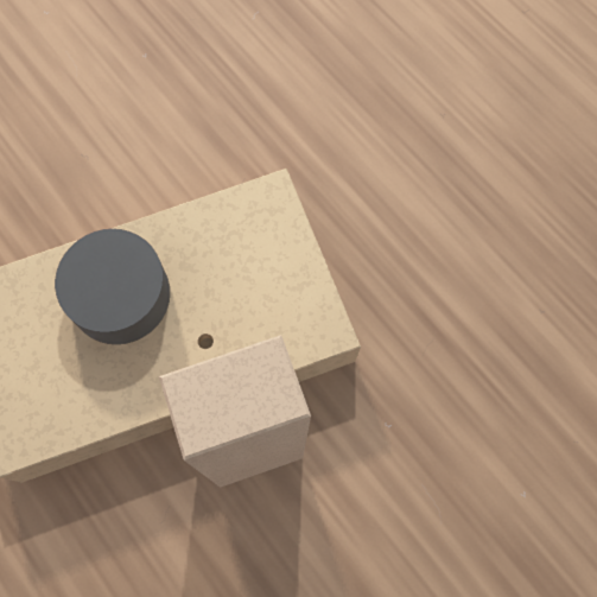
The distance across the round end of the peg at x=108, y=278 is 42 mm.
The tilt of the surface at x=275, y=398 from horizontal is 0 degrees.
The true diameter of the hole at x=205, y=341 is 7 mm.
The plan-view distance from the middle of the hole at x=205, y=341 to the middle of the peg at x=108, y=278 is 41 mm.
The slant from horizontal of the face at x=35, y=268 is 0 degrees.
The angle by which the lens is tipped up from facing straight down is 17 degrees.
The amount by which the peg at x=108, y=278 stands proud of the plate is 21 mm.
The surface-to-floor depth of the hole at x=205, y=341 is 8 mm.
